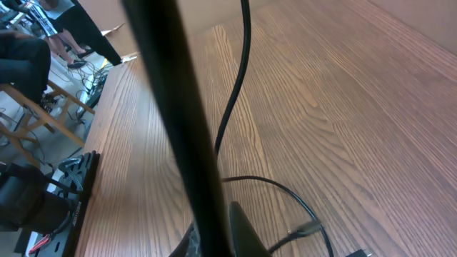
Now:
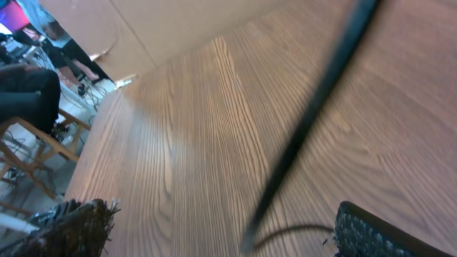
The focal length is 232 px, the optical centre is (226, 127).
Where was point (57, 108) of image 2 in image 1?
[46, 79]
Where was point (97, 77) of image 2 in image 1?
[84, 51]
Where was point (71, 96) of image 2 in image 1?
[59, 68]
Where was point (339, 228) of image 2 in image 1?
on the gripper
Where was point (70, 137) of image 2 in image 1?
[59, 109]
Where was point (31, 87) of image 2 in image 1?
[21, 55]
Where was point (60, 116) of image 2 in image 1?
[48, 87]
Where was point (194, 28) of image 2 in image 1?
[198, 14]
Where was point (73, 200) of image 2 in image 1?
[94, 152]
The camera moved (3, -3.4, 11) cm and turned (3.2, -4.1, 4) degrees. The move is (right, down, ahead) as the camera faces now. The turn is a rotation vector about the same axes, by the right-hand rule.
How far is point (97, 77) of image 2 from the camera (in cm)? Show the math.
In image 1: (84, 51)
Lens distortion: small
Corrected for the turn = (84, 51) rotated by (-3.2, 4.1, -4) degrees = (104, 77)
Disparity in x = 104 - 97 = 7 px, too small to triangulate
Depth by eye ~ 311.9 cm
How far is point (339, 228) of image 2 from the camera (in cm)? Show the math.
In image 1: it moves with the camera, so can't triangulate
Depth by eye ~ 9.3 cm
